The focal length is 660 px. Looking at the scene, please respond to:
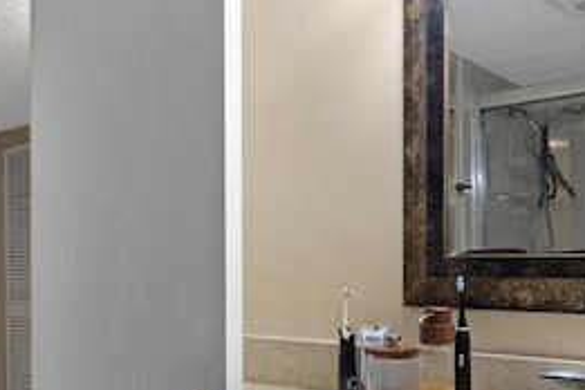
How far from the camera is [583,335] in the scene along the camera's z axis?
1.12 meters

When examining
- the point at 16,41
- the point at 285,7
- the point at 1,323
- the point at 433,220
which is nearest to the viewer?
the point at 433,220

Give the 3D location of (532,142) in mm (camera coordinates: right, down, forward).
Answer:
(448, -92, 1252)

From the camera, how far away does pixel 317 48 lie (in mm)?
1622

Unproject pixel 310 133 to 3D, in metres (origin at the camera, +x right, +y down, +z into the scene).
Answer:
(0.04, -0.14, 1.61)

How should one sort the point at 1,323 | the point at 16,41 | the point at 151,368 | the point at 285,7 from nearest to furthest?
1. the point at 151,368
2. the point at 285,7
3. the point at 16,41
4. the point at 1,323

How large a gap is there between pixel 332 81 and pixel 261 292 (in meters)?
0.54

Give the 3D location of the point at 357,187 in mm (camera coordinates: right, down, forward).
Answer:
(146, -10, 1491)

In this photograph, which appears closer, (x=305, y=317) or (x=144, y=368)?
(x=144, y=368)

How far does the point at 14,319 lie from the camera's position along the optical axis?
4615mm

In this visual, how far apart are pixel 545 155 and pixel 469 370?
43cm

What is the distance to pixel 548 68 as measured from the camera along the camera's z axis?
126 centimetres

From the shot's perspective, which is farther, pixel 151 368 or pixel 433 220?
pixel 433 220

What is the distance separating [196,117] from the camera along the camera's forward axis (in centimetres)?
113

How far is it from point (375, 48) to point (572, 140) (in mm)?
487

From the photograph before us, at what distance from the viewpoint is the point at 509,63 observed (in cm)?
131

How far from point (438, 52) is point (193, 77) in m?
0.52

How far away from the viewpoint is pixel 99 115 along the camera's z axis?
1.31 metres

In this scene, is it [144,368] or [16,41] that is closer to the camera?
[144,368]

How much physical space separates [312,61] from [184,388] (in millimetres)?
866

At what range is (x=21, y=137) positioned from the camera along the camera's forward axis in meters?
4.69

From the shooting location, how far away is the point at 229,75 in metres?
1.10

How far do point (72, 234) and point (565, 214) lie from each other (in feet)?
3.09
